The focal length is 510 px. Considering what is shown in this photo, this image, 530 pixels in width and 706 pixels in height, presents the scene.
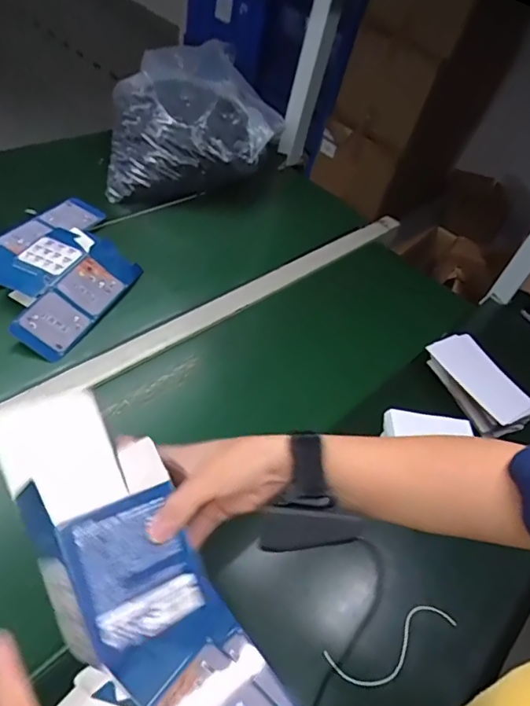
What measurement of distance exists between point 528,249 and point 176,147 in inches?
31.20

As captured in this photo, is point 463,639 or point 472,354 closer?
point 463,639

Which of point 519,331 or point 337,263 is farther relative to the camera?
point 519,331

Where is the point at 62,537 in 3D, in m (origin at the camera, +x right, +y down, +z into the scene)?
(-0.129, 0.117, 0.324)

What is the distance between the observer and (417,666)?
55.4 cm

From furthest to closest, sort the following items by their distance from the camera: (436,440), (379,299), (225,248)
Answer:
(225,248) → (379,299) → (436,440)

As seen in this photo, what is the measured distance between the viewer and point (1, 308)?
0.744 m

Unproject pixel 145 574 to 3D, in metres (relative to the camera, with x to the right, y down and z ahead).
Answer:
(-0.080, 0.147, 0.338)

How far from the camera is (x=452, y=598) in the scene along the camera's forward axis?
1.843 ft

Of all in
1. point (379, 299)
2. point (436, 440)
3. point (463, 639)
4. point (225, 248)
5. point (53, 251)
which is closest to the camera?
point (436, 440)

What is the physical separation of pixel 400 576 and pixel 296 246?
738mm

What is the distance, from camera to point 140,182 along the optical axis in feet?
2.955

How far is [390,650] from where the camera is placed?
56.8cm

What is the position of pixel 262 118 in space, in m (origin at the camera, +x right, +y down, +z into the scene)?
(-0.005, -0.449, 0.974)

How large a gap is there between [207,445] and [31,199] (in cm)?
64.8

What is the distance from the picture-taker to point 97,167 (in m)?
0.945

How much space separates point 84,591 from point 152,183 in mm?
749

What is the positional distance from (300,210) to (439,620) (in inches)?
31.07

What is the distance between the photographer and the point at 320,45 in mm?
976

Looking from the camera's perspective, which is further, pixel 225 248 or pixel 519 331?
pixel 225 248

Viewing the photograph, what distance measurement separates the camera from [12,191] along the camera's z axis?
82.1 centimetres

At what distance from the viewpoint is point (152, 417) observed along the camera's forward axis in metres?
0.682

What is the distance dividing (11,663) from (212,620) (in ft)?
0.720
